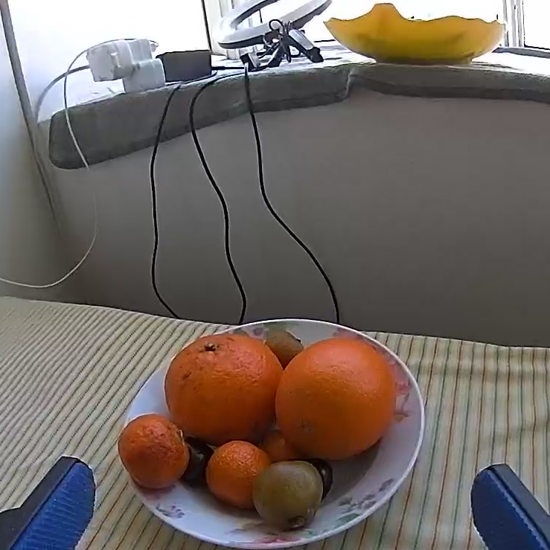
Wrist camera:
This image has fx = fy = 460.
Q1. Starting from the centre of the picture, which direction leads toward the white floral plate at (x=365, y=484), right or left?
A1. Right

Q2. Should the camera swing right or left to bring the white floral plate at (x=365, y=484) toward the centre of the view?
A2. Right

